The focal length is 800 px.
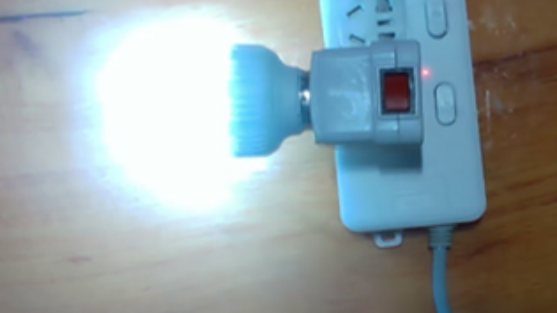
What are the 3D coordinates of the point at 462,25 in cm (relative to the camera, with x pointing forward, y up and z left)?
(37.5, 6.2, -8.7)

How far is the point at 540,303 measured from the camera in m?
0.394

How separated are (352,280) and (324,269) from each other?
16 millimetres

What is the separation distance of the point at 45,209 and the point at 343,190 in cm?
16.1

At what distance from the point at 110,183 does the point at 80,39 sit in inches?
3.02

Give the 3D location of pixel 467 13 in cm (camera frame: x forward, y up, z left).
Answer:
(40.6, 7.4, -9.7)

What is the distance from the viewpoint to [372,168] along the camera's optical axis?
376 millimetres

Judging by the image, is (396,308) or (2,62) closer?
(396,308)

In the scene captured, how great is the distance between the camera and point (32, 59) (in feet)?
1.429

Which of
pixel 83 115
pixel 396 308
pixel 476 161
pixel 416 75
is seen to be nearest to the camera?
pixel 416 75

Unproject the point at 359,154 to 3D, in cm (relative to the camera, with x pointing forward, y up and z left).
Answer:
(37.7, 0.1, -3.8)

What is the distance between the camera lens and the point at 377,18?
0.379 metres

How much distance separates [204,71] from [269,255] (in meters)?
0.101

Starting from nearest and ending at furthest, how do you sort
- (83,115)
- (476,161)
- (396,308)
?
(476,161) < (396,308) < (83,115)

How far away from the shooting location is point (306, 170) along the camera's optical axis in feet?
1.357

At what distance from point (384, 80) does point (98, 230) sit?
187mm

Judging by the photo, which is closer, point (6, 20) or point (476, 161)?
point (476, 161)

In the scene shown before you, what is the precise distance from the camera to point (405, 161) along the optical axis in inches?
14.71

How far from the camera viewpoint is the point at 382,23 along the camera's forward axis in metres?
0.379

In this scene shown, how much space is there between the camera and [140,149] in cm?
42.6

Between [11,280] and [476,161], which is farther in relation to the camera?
[11,280]

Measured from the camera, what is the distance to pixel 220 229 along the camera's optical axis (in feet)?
1.372

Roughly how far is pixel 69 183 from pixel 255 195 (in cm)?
9.7
